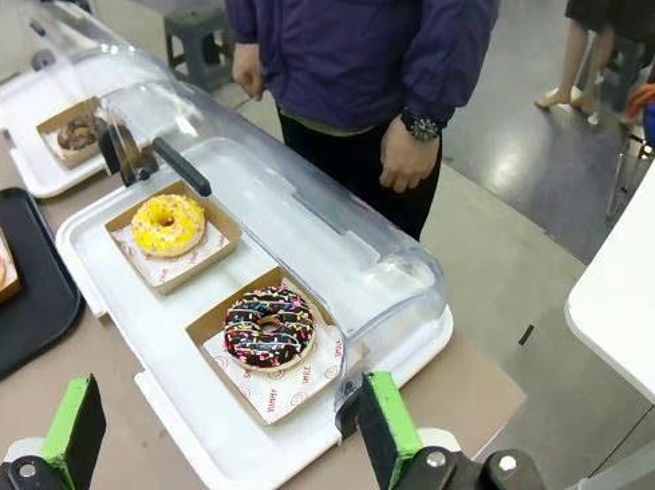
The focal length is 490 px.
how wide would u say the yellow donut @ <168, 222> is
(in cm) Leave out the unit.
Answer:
9.5
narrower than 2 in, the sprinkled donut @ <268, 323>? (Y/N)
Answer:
N.
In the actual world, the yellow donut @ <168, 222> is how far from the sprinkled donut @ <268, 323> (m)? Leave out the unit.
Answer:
0.216
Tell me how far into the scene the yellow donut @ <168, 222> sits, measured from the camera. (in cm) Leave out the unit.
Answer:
62.6
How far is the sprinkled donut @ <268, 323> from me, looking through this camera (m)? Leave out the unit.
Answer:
0.489
